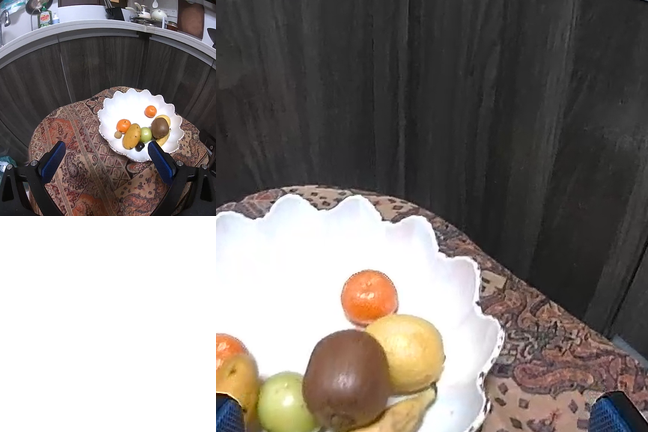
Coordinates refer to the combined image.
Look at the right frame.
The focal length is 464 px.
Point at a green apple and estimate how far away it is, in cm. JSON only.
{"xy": [286, 404], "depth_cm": 27.8}
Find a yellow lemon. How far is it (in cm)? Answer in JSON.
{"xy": [410, 350], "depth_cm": 30.1}
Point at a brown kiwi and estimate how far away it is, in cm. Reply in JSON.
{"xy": [344, 378], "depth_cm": 25.5}
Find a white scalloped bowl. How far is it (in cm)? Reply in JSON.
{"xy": [275, 260], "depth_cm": 39.7}
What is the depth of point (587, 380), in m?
0.34
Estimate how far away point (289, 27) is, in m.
0.46
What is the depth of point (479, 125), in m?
0.49
